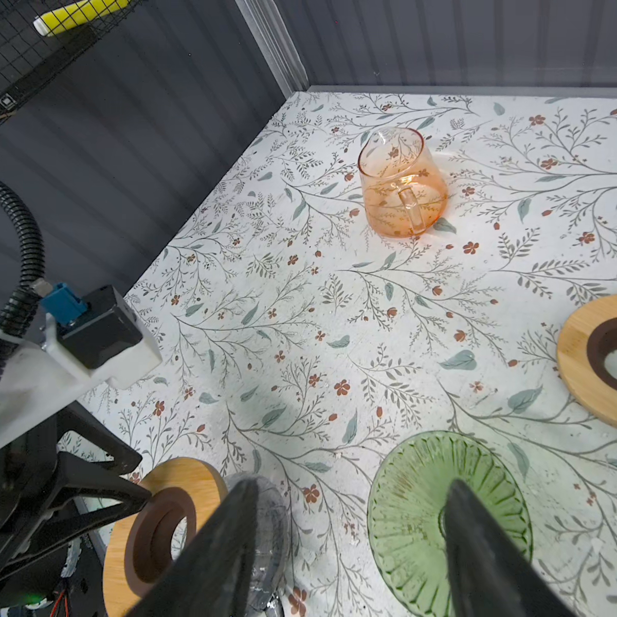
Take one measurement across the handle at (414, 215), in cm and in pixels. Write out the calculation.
Physical span ≈ 5.4 cm
Edge pixels: (404, 189), (421, 233)
Span in the image = sqrt((421 - 404)^2 + (233 - 189)^2) = 47 px
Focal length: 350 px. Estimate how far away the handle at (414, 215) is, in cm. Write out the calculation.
Distance from the camera = focal length * physical span / span in the image = 350 * 5.4 / 47 = 40.2 cm
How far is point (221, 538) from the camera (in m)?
0.070
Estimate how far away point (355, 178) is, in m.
0.519
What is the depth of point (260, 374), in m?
0.411
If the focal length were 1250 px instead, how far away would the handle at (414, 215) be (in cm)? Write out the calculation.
Distance from the camera = focal length * physical span / span in the image = 1250 * 5.4 / 47 = 143.6 cm
